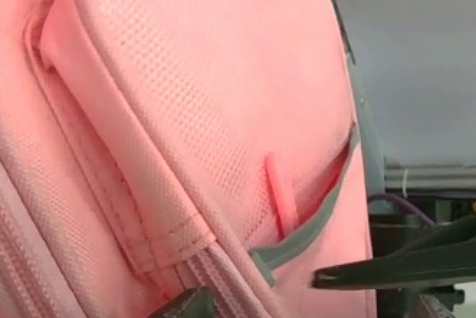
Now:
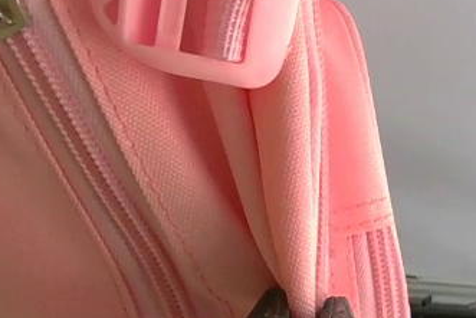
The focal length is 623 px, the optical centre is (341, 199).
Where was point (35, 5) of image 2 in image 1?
out of view
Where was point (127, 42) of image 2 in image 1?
out of view
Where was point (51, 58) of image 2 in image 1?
out of view
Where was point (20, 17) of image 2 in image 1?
out of view
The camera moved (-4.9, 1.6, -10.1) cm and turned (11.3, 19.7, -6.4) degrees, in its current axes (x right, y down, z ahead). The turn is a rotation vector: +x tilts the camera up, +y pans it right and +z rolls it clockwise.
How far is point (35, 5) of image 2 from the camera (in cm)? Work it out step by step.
Match in image 1: out of view, so can't triangulate
Estimated depth: about 12.9 cm
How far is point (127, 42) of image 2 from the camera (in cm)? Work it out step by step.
Match in image 1: out of view, so can't triangulate
Estimated depth: about 12.9 cm
